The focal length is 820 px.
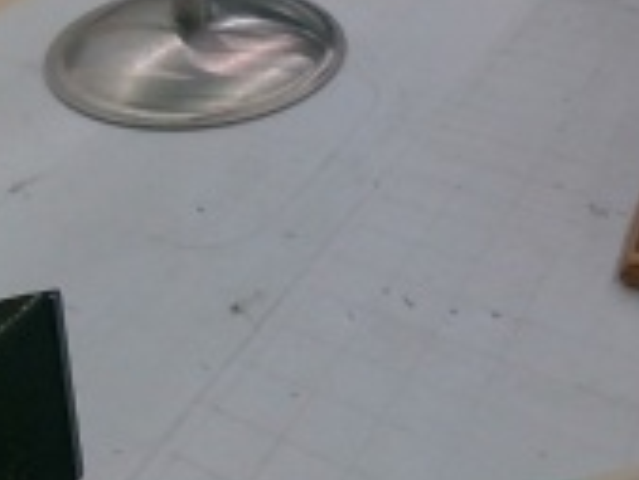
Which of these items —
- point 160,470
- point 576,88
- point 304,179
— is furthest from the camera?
point 576,88

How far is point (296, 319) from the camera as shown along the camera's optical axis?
28.0cm

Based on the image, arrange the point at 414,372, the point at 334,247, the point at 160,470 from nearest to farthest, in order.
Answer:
the point at 160,470
the point at 414,372
the point at 334,247

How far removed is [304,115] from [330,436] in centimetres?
17.7

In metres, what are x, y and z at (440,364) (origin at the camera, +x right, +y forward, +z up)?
(0.039, 0.263, -0.040)

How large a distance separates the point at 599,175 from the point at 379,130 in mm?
97

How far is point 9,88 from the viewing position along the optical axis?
405mm

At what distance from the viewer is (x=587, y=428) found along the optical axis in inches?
9.45

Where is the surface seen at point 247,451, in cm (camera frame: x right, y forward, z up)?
(-2.1, 24.0, -6.2)

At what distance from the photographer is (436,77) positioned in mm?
400

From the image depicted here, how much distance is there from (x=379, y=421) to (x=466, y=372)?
3.4 centimetres

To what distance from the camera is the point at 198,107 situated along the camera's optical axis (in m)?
0.379

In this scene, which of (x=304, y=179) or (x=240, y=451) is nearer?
(x=240, y=451)

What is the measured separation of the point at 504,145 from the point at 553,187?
0.035 meters

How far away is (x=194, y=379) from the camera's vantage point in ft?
0.860

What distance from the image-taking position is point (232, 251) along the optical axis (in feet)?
1.013

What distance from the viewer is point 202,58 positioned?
409mm

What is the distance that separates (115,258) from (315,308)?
0.258 ft

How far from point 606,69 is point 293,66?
155mm

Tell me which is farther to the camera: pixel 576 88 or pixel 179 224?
pixel 576 88

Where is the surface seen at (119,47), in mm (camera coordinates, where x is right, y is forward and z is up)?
(-98, 420, 95)

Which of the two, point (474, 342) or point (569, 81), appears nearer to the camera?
point (474, 342)

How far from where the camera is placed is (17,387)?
86 millimetres
